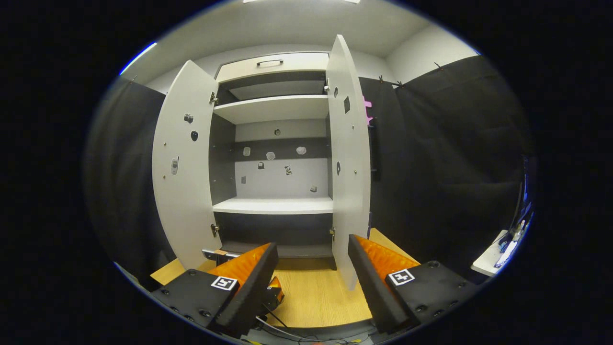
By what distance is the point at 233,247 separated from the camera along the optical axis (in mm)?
537

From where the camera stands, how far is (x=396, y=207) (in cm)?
96.9

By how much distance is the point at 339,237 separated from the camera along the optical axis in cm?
43.5

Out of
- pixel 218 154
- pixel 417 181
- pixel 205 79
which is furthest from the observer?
pixel 417 181

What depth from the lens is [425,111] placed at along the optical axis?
764mm

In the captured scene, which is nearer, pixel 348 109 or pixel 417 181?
pixel 348 109

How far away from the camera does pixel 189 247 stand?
32.2 centimetres

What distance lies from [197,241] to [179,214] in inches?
5.42

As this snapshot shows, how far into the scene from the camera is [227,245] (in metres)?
0.541

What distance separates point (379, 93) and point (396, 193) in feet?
2.913

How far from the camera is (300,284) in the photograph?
1.487 ft

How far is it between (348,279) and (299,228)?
19.94 inches

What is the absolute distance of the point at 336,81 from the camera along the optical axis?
1.192 ft

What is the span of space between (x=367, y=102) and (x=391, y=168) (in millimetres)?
575

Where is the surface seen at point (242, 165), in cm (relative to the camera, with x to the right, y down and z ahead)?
(-35.2, -6.6, 77.8)

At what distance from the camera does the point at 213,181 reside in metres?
0.551

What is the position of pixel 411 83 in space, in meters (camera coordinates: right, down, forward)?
(0.872, -0.872, 0.812)

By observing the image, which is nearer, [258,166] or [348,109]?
[348,109]

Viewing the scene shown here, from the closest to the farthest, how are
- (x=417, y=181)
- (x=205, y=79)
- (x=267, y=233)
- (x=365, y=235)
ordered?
(x=365, y=235) < (x=205, y=79) < (x=267, y=233) < (x=417, y=181)

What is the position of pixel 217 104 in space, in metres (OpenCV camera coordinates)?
(-0.381, -0.347, 0.505)

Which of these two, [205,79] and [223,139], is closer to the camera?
[205,79]

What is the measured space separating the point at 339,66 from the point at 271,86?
43.9cm

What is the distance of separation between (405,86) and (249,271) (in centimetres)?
152.2
